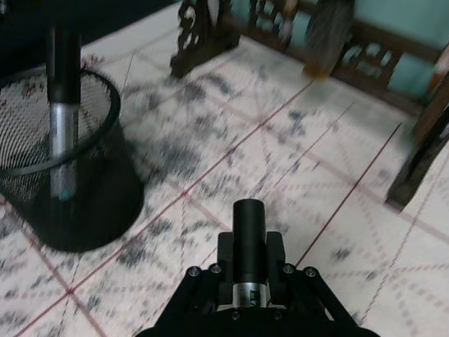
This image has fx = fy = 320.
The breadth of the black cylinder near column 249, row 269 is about 1.4 cm.
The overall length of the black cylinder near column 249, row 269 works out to 3.8 cm.
